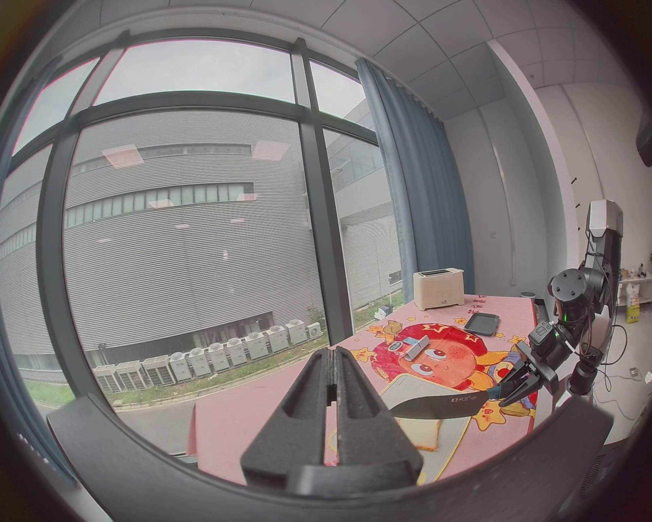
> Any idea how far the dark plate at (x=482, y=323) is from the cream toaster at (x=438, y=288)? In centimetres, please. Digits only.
25.3
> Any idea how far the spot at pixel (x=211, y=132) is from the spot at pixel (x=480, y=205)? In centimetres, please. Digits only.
326.7
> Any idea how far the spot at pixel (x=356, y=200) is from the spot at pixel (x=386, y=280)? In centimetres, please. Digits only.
65.0
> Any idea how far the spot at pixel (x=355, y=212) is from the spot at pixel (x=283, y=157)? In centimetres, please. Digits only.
58.4
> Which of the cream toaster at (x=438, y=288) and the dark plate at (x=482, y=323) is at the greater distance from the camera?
cream toaster
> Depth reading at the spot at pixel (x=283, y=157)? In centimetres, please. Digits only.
94.9
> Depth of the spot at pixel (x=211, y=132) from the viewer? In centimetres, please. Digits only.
71.3
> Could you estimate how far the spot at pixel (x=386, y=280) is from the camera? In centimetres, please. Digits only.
134.5
